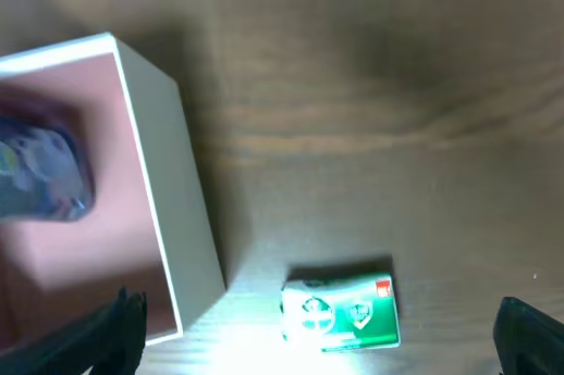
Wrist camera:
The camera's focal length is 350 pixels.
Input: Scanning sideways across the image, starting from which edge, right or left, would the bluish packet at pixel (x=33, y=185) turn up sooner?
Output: Left
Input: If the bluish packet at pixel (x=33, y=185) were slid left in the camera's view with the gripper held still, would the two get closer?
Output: No
